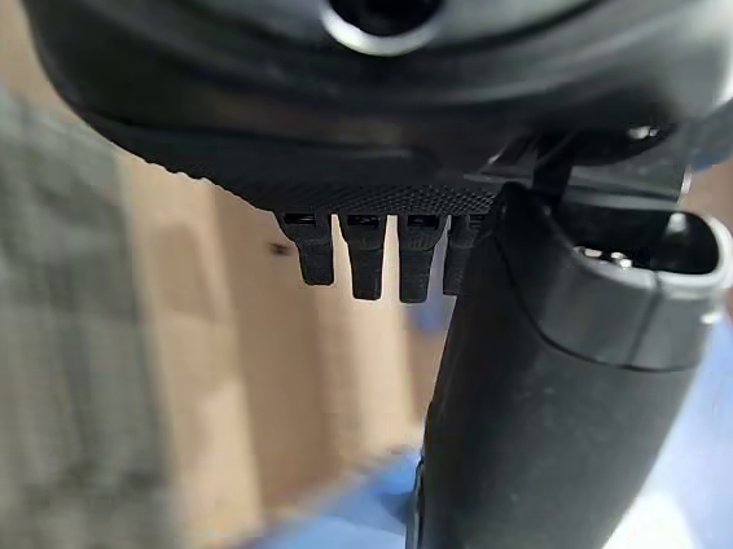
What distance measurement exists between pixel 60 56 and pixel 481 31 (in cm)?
5.1

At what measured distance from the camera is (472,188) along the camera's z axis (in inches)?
2.96

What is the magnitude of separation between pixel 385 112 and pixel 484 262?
29 millimetres

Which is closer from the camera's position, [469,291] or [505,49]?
[505,49]

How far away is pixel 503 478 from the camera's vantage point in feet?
0.21

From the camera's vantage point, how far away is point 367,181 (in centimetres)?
6.6

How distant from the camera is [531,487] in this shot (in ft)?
0.21

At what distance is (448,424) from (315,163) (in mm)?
52

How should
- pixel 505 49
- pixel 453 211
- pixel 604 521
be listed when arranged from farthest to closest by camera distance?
pixel 453 211 > pixel 604 521 > pixel 505 49

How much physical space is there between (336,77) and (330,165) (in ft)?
0.05

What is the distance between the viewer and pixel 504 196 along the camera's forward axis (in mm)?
63

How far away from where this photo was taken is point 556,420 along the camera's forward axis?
58mm

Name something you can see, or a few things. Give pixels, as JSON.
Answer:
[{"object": "folder", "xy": [693, 500]}]

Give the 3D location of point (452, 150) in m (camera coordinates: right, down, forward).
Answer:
(0.012, -0.018, 0.056)

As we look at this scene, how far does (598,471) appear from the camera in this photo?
6.1cm

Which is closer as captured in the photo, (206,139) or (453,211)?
(206,139)

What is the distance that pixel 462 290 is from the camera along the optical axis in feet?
0.23

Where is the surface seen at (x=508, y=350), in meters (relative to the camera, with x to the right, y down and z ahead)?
(0.022, 0.012, 0.059)
